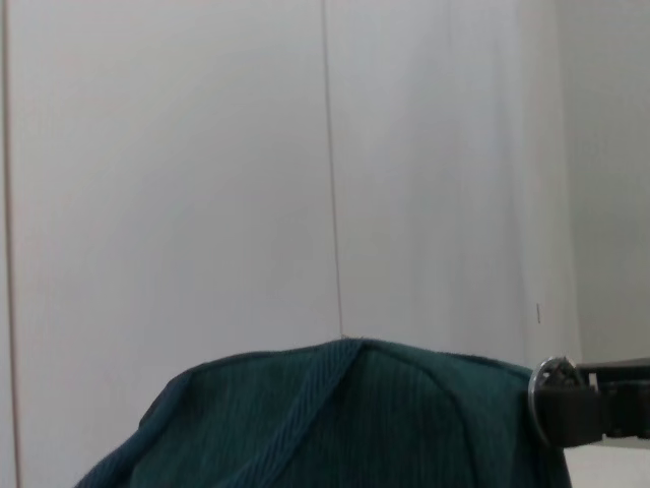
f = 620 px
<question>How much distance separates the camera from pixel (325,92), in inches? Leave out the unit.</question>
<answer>27.1</answer>
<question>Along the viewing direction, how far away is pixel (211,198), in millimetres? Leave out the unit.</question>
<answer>540</answer>
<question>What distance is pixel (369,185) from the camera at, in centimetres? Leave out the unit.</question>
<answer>75.3</answer>
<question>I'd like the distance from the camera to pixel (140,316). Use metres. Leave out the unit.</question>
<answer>0.476</answer>
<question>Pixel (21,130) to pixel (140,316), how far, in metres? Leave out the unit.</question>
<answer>0.157</answer>
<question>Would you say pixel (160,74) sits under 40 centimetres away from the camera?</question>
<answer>No</answer>
